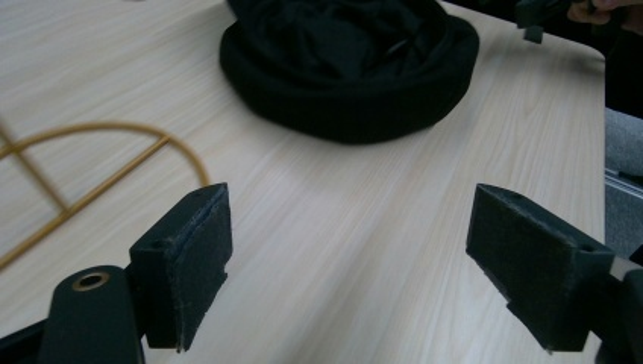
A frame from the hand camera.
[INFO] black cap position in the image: (x=357, y=69)
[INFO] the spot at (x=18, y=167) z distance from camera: 21 cm
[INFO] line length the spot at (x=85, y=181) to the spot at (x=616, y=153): 168 cm
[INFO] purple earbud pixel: can't see any purple earbud
